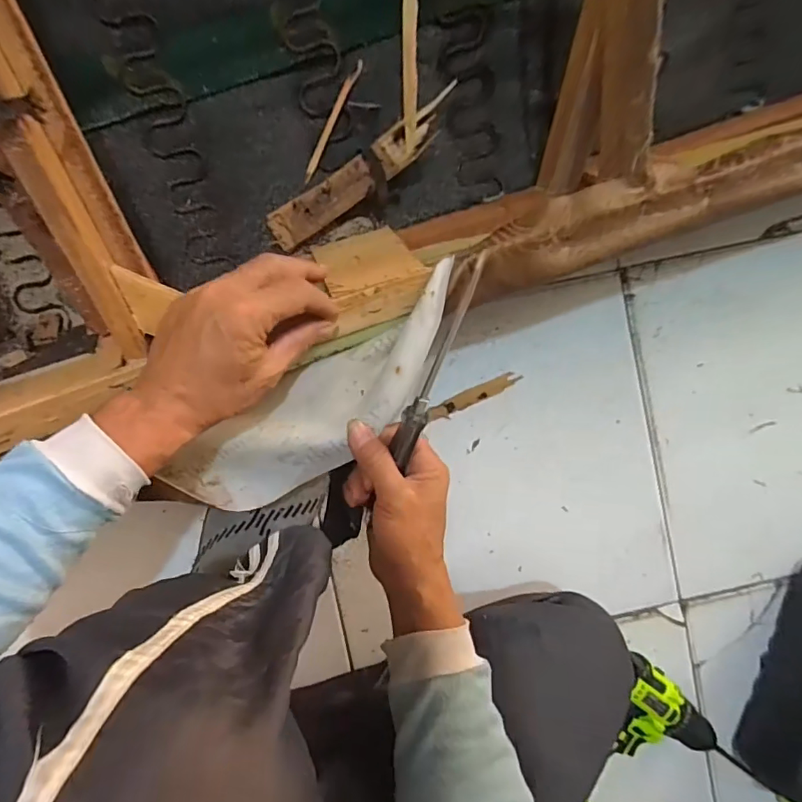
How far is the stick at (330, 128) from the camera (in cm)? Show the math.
Edge pixels: (361, 59), (304, 185)
Real size: about 12.7 cm
Apparent size = sqrt((361 - 304)^2 + (185 - 59)^2) = 138 px
Focal length: about 490 px
Depth = focal length * real size / apparent size = 490 * 12.7 / 138 = 45.1 cm
